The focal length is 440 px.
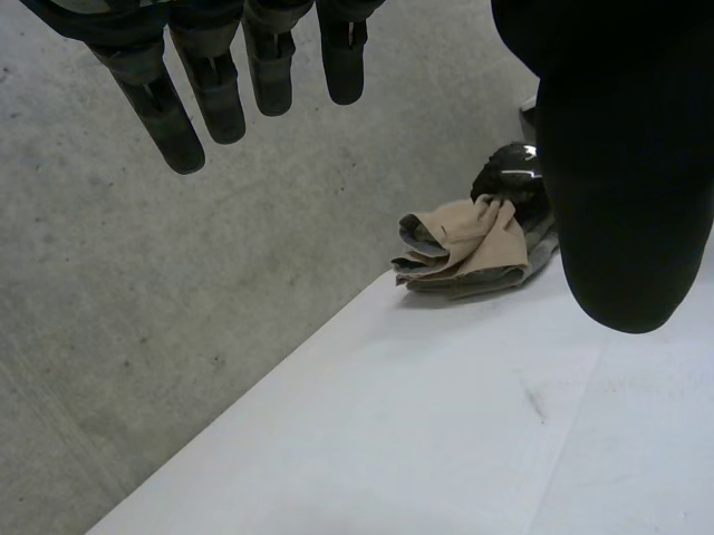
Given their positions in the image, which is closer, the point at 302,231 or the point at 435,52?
the point at 302,231

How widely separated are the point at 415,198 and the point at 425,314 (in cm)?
53.2

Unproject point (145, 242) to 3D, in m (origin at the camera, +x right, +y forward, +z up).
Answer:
(-0.326, 0.669, 0.044)

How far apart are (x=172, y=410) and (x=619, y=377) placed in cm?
59.2

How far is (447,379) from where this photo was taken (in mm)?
466

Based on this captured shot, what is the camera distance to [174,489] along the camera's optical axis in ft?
1.79

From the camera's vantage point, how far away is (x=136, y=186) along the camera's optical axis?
673 millimetres

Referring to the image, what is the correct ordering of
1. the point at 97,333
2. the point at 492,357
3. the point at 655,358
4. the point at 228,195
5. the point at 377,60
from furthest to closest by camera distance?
the point at 377,60
the point at 228,195
the point at 97,333
the point at 492,357
the point at 655,358

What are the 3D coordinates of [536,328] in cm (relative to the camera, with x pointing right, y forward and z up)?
(19.3, 47.4, -6.2)

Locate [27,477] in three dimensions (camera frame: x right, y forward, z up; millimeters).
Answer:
(-406, 534, -254)

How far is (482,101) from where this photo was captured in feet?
4.66

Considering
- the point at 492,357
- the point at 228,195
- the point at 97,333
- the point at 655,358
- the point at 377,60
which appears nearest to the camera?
the point at 655,358

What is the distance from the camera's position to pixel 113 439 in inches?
23.60

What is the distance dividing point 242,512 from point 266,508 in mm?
32

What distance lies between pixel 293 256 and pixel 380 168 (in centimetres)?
34.6

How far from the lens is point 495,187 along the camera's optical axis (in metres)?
0.61

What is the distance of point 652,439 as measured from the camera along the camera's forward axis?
28.7 centimetres

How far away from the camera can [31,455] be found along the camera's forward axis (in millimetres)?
539

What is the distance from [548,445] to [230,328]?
1.796 ft

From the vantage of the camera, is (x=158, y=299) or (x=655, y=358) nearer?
(x=655, y=358)

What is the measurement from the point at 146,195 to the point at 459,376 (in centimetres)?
54.0

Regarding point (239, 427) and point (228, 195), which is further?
point (228, 195)

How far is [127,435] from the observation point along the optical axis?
0.61 meters
